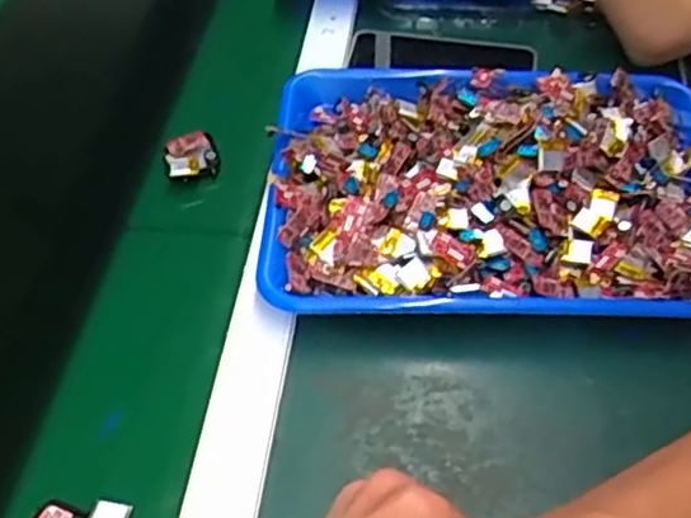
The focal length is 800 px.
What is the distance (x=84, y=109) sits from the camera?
1.965 metres

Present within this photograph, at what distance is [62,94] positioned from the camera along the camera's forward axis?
1926 millimetres

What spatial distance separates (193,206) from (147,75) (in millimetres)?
1430

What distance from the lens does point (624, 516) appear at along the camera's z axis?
340 mm

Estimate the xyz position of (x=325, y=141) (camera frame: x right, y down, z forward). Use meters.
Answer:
(-0.014, -0.086, 0.589)

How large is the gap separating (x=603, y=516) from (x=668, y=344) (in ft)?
0.599

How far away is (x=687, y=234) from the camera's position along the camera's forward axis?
53.6cm

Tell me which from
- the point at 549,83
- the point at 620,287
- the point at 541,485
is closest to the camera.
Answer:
the point at 541,485

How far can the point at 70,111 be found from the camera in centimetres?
195.5

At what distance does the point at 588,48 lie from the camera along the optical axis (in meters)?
0.717

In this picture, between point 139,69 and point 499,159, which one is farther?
point 139,69

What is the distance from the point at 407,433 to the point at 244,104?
65.4 centimetres

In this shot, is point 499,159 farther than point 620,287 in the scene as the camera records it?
Yes

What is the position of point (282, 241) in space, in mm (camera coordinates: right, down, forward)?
(-41, -11, 530)

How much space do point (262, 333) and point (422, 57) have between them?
32.1cm

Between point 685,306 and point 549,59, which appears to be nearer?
point 685,306

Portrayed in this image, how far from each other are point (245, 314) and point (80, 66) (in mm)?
1536

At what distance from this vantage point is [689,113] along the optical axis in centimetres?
62.4

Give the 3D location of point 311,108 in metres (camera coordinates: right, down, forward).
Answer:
(-0.027, -0.122, 0.651)

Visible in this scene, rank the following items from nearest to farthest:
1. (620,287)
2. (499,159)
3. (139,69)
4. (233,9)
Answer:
(620,287), (499,159), (233,9), (139,69)

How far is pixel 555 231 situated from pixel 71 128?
1688 mm

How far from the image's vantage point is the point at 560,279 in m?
0.516

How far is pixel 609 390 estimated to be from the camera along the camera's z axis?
0.485 meters
